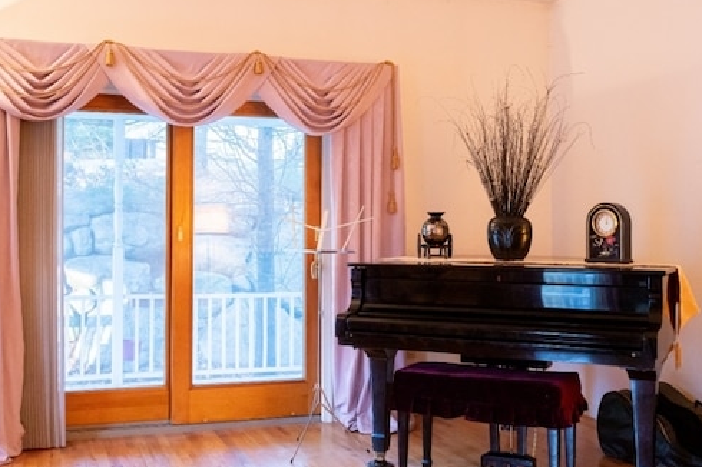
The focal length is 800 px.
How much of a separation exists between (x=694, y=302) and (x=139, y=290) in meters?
2.90

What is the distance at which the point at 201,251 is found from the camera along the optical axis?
462 centimetres

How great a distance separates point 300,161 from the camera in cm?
480

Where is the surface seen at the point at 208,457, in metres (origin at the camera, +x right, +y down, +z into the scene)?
(-0.72, 1.12, 4.04)

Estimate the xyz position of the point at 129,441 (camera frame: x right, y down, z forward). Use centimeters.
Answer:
(-119, 112, 431)

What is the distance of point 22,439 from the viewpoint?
4068 mm

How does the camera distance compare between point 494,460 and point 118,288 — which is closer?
point 494,460

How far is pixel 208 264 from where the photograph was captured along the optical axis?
15.3ft

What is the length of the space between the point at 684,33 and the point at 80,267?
3.49 metres

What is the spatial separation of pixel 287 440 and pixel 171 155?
5.61 feet

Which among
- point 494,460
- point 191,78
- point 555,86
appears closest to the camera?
point 494,460

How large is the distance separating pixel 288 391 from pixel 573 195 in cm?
215

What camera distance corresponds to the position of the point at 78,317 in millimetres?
4531

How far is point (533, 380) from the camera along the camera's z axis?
3.38 m

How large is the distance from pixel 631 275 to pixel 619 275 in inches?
1.7

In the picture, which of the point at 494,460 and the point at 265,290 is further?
the point at 265,290

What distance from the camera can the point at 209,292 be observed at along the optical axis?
4699 mm

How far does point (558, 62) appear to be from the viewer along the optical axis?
5.17m

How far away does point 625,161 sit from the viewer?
15.2ft

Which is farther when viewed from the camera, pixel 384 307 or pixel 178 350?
pixel 178 350

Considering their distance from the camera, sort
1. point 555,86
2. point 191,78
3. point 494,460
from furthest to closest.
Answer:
point 555,86 → point 191,78 → point 494,460

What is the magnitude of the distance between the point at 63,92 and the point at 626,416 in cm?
325

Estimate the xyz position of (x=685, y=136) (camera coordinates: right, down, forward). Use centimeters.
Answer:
(174, -51, 422)
